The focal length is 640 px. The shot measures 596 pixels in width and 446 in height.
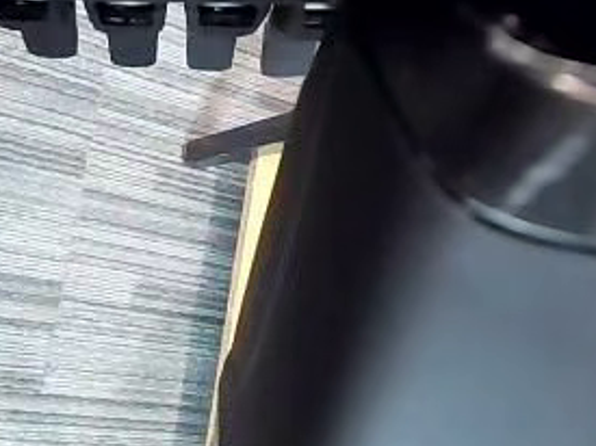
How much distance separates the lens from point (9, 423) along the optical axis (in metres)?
0.55

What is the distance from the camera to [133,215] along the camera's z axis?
604 millimetres

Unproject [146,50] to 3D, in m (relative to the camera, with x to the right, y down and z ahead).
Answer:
(-0.030, -0.034, 0.123)

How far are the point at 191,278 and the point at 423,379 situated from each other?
611mm

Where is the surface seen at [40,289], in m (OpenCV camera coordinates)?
(-0.229, 0.060, 0.556)

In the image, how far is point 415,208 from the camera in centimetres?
4.2

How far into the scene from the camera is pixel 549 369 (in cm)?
4.5

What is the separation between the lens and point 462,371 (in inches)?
1.77

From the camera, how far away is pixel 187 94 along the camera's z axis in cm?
63.1

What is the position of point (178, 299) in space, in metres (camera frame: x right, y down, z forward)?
(-0.118, 0.076, 0.636)

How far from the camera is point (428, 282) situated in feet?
0.14

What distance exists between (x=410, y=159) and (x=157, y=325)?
609 mm

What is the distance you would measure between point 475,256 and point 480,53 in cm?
1.2

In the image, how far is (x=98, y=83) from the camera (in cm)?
57.6

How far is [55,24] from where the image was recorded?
9.9 centimetres

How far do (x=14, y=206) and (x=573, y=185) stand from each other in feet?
1.85

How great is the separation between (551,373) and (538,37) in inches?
0.86

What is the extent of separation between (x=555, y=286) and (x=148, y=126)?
595 mm
